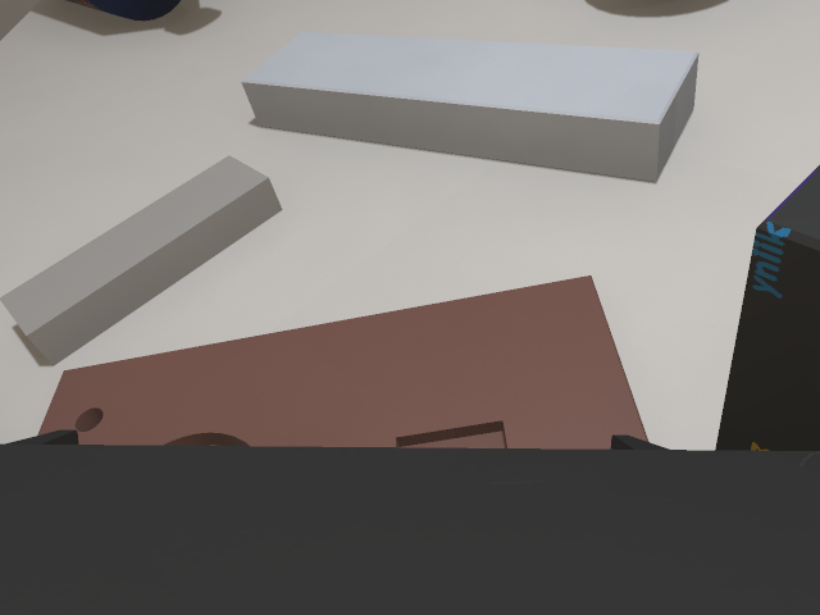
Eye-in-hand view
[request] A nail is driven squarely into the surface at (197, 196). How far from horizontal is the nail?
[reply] 90°
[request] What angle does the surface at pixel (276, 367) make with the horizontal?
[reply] 0°
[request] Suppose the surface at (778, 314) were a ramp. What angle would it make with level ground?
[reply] 90°
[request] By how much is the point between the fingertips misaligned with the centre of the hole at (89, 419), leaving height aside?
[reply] 8.6 cm
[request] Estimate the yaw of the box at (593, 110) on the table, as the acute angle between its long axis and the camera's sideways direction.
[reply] 30°
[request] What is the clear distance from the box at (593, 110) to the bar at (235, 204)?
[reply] 3.7 cm
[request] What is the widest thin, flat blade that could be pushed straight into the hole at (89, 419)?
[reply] 0.8 cm
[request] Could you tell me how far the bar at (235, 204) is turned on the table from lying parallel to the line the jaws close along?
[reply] 43°
